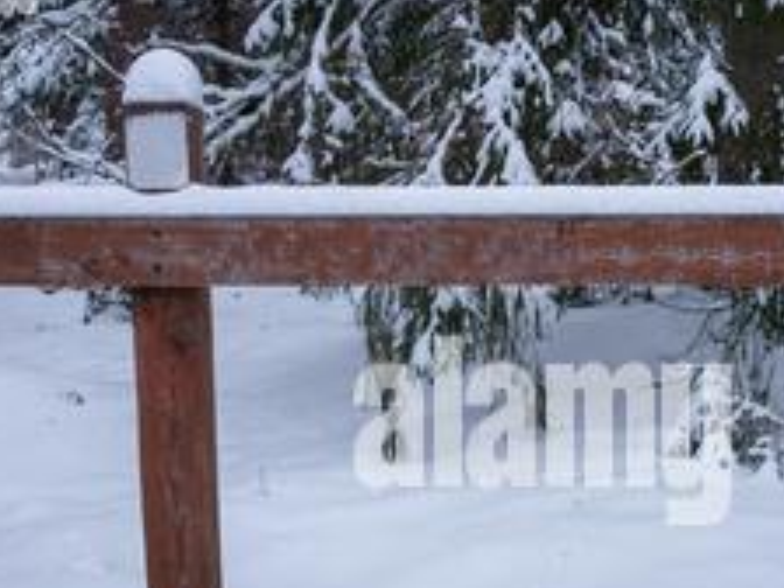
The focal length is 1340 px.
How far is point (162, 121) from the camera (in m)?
3.08
